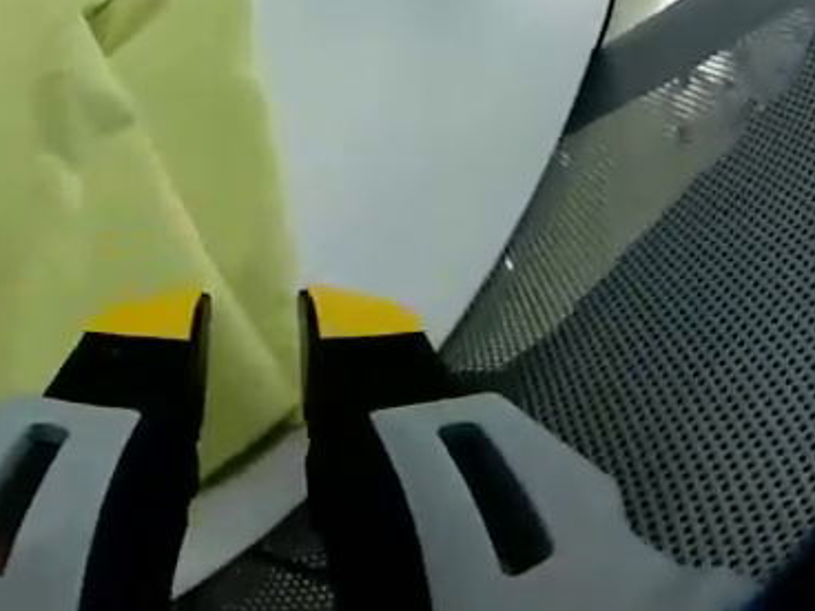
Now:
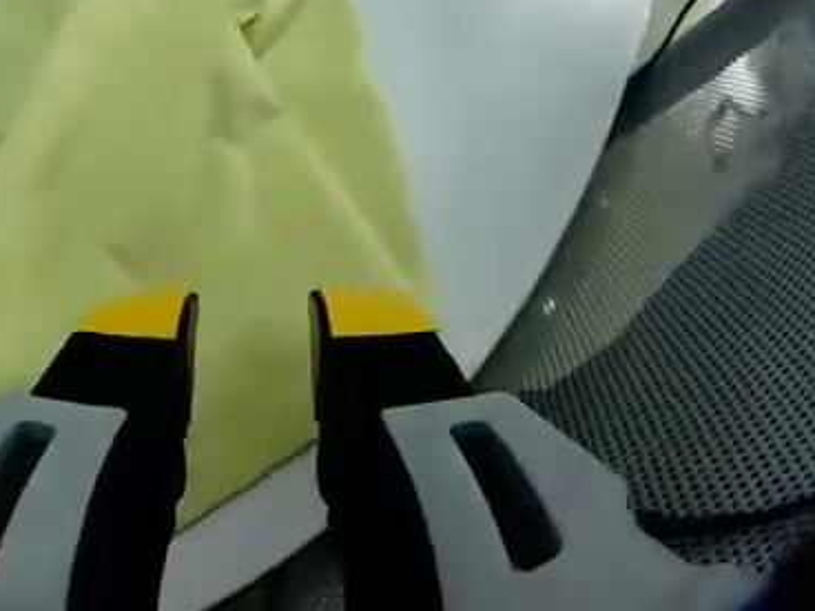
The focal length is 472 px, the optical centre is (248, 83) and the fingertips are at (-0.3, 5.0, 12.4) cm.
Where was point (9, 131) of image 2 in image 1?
out of view
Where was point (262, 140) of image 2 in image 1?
[106, 140]
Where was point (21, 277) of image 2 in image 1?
out of view
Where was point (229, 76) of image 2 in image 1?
[74, 69]
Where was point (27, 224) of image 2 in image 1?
out of view
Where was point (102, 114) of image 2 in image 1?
out of view
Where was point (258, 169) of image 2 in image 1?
[93, 175]
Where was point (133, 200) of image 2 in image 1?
out of view
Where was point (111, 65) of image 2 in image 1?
out of view
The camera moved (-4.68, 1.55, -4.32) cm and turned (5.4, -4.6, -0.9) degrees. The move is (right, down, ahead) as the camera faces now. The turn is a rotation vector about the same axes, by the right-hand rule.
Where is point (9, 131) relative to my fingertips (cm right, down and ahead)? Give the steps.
Same point in image 1: out of view, so can't triangulate
Depth by eye ~ 18.8 cm
Right of the camera ~ -10.5 cm
Down from the camera ~ 2.1 cm
From the fingertips = (right, down, depth) - fingertips = (-10.5, 2.1, 18.8) - (-0.3, 5.0, 12.4) = (-10.2, -2.9, 6.4) cm
Between the fingers? no
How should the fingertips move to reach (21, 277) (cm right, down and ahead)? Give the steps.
Same point in image 1: out of view, so can't triangulate
Depth by eye ~ 14.9 cm
Right of the camera ~ -8.4 cm
Down from the camera ~ 7.2 cm
From the fingertips = (right, down, depth) - fingertips = (-8.4, 7.2, 14.9) - (-0.3, 5.0, 12.4) = (-8.1, 2.2, 2.5) cm
Between the fingers? no
